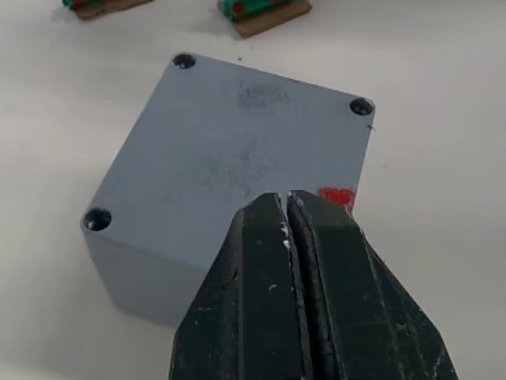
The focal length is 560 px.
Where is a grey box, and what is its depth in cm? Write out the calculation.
Location: (225, 133)
Edges: (153, 318), (290, 79)
Apparent size = √((290 - 153)² + (318 - 79)²) = 275 px
True size ≈ 9.4 cm
Depth = focal length × true size / apparent size = 560 × 9.4 / 275 = 19.1 cm
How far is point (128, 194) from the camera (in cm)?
16.4
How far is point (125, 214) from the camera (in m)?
0.160
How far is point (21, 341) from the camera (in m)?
0.191
